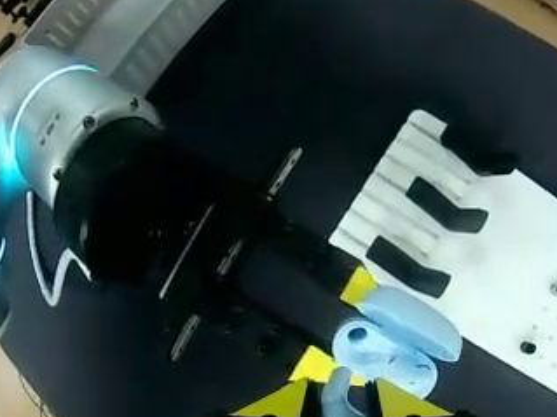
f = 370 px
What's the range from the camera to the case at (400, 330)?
14 cm
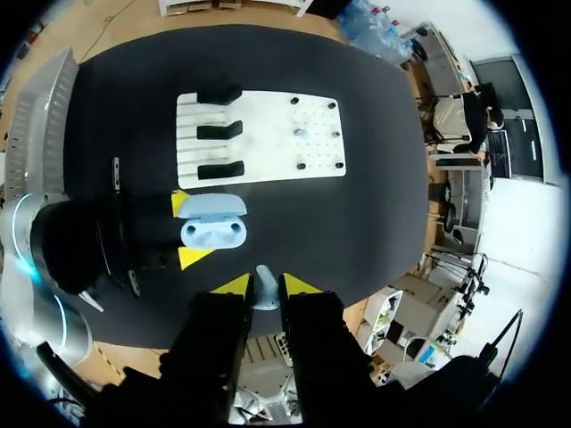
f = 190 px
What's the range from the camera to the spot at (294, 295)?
9 cm
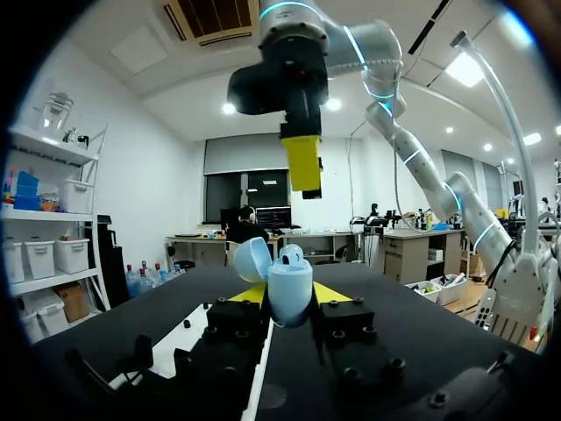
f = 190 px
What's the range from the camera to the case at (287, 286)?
9 cm
